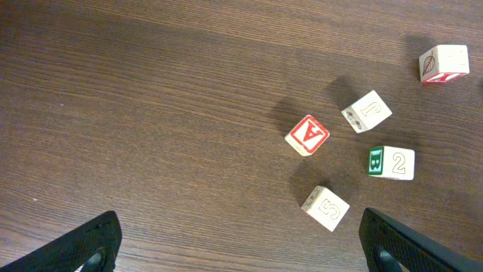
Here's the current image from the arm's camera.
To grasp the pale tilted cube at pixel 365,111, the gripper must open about 40 millimetres.
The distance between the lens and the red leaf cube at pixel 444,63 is 253 millimetres.
